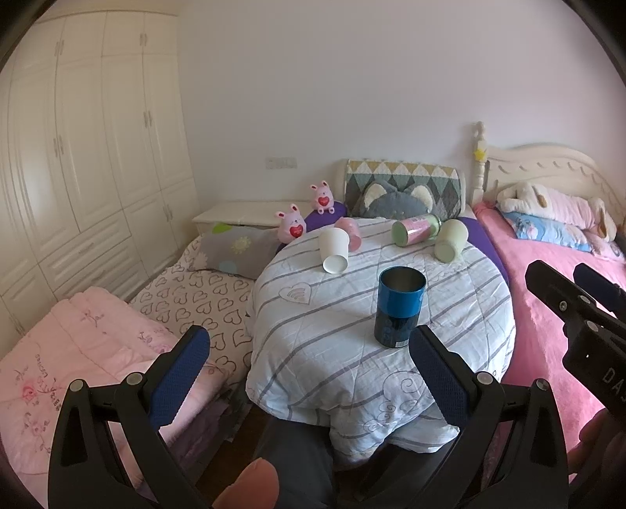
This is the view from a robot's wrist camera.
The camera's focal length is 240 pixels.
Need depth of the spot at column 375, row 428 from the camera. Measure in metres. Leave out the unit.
0.306
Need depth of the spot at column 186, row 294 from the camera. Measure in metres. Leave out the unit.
1.182
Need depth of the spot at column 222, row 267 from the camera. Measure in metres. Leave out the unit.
1.322
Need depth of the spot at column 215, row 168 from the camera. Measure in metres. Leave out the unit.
1.865
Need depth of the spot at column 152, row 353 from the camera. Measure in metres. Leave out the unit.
0.587
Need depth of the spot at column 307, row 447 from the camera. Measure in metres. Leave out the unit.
0.357
